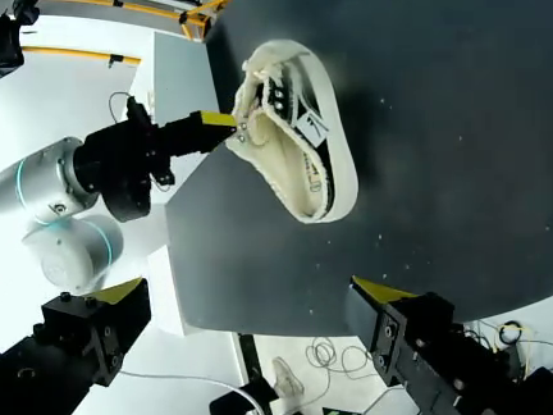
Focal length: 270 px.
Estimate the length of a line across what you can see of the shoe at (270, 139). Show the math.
Real size ≈ 13.1 cm
Endpoints: (230, 150), (340, 120)
Apparent size = √((340 - 230)² + (150 - 120)²) = 114 px
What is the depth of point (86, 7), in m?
1.510
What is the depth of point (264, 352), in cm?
154.0
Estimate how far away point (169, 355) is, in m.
1.352
